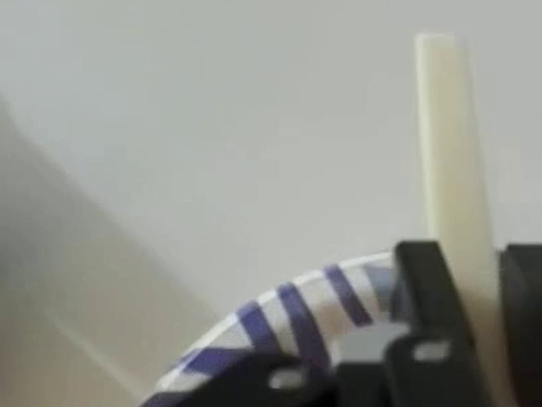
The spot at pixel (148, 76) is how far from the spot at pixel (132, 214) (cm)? 3.9 cm.
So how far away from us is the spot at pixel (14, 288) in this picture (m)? 0.247 m.
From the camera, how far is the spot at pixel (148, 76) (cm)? 26.6 cm.
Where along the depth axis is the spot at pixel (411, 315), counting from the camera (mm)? 145 mm.
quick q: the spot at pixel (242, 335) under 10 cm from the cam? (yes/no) No.
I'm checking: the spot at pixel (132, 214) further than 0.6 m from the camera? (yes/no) No.
